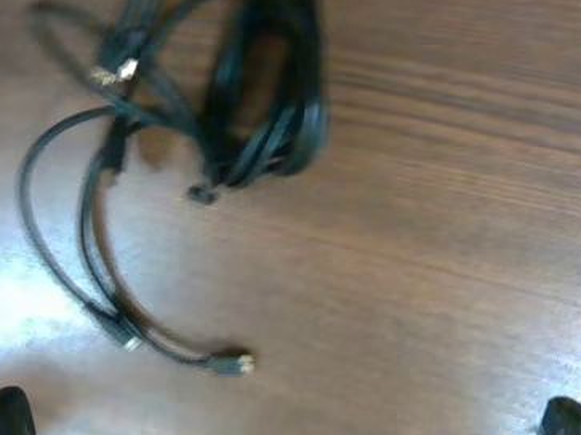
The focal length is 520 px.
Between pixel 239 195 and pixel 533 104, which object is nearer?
pixel 533 104

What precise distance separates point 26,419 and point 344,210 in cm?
21.9

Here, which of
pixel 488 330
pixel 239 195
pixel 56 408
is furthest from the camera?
pixel 56 408

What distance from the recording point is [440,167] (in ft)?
0.90

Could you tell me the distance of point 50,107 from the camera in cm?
34.6

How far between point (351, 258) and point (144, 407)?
0.19 meters

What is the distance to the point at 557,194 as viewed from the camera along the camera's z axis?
0.844 ft

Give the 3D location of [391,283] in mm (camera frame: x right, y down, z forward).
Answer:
(57, 38, 293)

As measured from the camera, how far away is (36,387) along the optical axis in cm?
39.9

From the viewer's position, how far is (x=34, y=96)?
0.35m

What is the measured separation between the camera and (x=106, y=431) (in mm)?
384

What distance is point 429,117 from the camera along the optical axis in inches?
10.65

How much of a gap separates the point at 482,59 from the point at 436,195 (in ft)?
0.23

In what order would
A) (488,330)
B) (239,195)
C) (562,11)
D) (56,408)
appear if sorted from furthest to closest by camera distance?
(56,408)
(239,195)
(488,330)
(562,11)

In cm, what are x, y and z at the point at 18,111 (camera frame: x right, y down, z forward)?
(-18.6, -7.3, 35.5)

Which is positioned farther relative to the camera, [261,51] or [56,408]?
[56,408]

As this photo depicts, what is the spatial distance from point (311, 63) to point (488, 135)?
0.10 meters

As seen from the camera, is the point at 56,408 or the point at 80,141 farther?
the point at 56,408

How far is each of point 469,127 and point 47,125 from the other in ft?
0.88

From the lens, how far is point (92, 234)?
1.161ft

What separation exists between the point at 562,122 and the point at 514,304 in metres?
0.10

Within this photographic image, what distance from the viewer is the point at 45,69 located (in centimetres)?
34.2

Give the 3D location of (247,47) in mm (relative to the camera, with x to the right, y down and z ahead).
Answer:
(-24, -95, 292)
